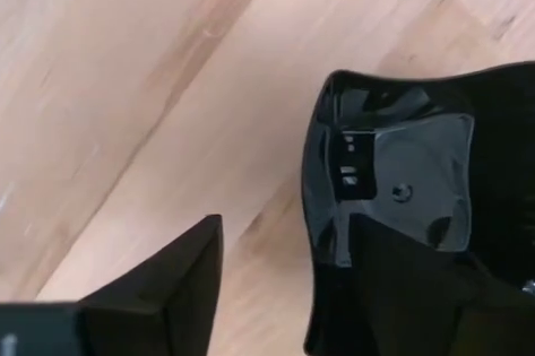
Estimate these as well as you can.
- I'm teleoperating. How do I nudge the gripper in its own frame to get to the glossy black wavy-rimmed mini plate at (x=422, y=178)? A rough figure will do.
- 3 cm right, 2 cm up, 1 cm back
